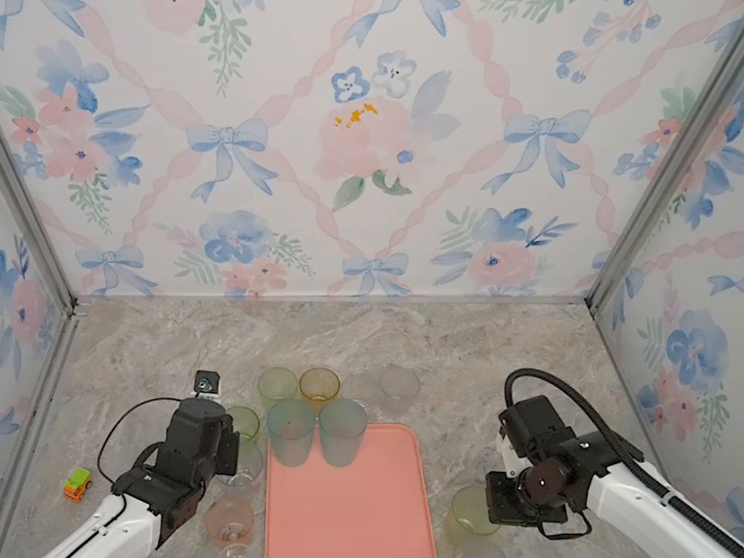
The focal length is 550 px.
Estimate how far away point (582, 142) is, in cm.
100.5
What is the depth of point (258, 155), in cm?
102.4
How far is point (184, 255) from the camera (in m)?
1.197
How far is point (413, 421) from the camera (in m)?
1.053
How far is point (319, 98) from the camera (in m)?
0.948
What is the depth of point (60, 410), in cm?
106.0
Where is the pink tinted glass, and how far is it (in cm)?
(230, 522), 90.7 cm
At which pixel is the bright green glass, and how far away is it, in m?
(245, 419), 0.965 m
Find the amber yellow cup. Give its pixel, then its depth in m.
(327, 382), 1.037 m
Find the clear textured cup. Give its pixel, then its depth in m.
(402, 383), 1.009 m
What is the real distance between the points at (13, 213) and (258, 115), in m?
0.507
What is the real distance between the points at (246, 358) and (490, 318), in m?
0.546
